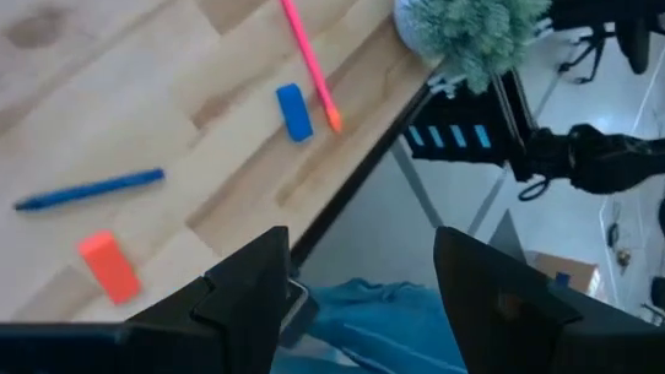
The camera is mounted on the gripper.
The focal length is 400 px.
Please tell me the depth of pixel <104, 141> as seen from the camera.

Estimated at 0.269 metres.

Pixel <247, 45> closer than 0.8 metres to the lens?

yes

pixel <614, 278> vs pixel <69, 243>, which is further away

It's pixel <614, 278>.

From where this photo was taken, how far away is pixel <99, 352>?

Looks like 0.035 metres.

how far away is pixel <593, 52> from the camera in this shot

Close to 3.608 metres.

